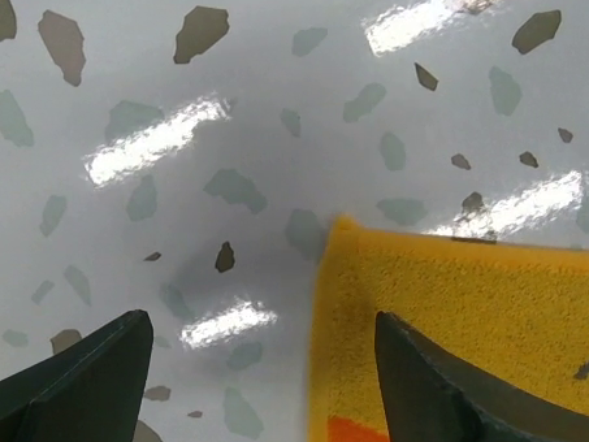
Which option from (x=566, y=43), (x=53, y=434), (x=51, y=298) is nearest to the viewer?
(x=53, y=434)

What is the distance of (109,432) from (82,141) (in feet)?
0.284

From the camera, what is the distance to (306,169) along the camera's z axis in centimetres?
15.3

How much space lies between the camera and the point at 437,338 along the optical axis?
16.5 centimetres

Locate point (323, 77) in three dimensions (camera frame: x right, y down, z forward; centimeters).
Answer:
(0.8, -4.1, 14.5)

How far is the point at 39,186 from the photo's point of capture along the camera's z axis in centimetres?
15.8

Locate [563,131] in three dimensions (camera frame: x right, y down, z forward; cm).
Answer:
(7.7, -2.5, 14.6)

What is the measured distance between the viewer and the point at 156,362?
17.3 centimetres

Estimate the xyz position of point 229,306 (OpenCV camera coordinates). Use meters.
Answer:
(-0.021, 0.028, 0.166)

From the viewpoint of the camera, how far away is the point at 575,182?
15.0 cm

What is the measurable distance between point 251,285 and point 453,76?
87 millimetres

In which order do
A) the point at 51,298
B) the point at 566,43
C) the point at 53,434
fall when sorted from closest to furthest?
the point at 53,434, the point at 566,43, the point at 51,298

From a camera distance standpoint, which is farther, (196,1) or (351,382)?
(351,382)

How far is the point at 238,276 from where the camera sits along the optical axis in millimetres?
163

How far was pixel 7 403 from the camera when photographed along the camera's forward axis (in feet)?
0.263

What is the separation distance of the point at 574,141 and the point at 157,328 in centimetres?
14.2

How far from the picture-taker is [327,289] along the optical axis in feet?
0.534

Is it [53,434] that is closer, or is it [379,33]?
[53,434]

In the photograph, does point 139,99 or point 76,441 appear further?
point 139,99

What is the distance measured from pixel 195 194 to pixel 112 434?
7.3cm

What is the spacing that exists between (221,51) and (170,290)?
77 mm

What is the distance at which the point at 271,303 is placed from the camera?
0.165 m
